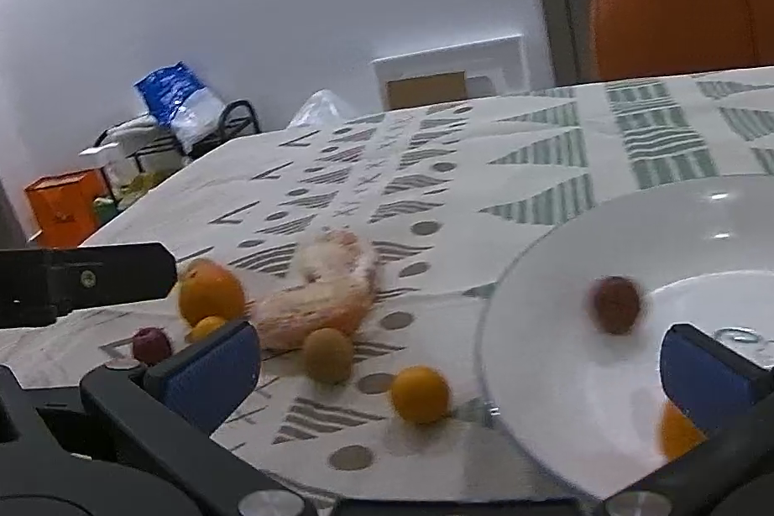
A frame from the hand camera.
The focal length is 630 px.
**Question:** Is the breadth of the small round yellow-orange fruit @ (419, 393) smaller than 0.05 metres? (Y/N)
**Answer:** Y.

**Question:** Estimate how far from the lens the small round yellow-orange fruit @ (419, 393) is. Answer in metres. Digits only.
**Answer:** 0.237

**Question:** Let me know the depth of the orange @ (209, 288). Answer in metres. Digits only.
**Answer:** 0.326

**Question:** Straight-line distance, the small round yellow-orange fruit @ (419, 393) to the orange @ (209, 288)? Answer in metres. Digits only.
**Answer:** 0.154

